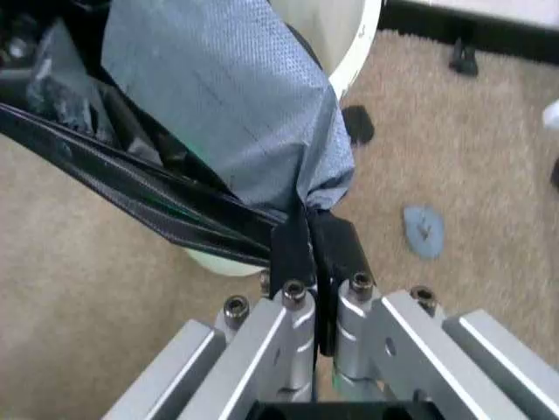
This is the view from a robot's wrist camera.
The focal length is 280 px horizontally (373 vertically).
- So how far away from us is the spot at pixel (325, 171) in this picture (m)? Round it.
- 0.12 metres
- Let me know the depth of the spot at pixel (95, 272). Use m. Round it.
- 0.41 metres
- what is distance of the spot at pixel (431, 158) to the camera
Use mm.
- 461 millimetres
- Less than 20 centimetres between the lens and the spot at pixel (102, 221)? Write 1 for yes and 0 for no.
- 0
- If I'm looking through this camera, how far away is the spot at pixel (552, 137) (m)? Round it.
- 0.47 metres
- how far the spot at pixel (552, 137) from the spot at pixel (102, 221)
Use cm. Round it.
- 74 centimetres
